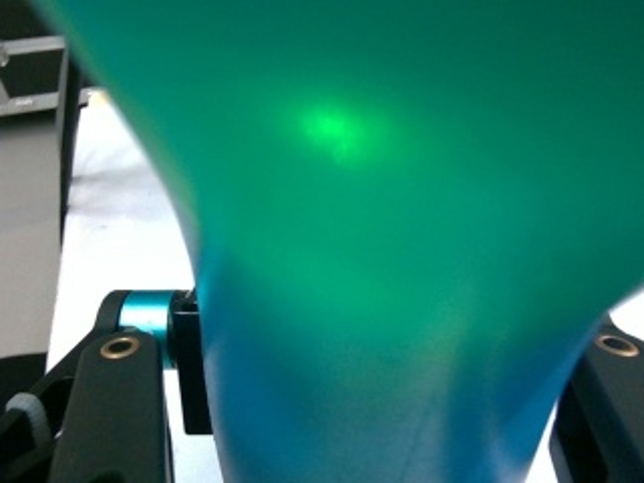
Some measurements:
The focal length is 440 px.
How do pixel 135,198 and the blue-green bottle at 429,220 compare, which is closer to the camera?
the blue-green bottle at 429,220
dist pixel 31,222 to pixel 135,198, in mm?
1513 millimeters
How much distance separates the camera from pixel 381,451, in mm?
65 millimeters
